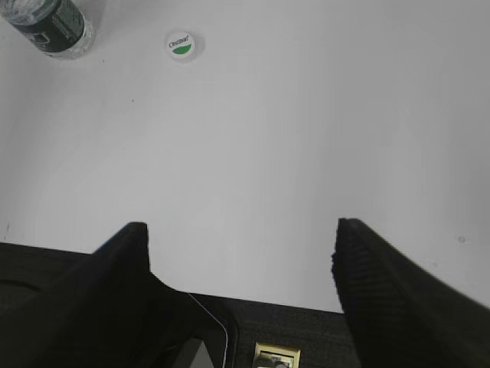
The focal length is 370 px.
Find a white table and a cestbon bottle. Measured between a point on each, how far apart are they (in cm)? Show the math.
White table: at (306, 138), depth ≈ 39.0 cm
Cestbon bottle: at (47, 26), depth ≈ 34.8 cm
Difference in the image plane ≈ 26.4 cm
Depth difference = 39.0 − 34.8 = 4.2 cm
Straight-line distance = √(difference in the image plane² + depth difference²) = √(26.4² + 4.2²) = 26.7 cm
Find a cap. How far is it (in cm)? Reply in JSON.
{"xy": [180, 44], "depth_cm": 39.9}
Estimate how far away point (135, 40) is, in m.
0.41
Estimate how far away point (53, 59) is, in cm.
41.3
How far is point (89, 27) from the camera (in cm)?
40.3
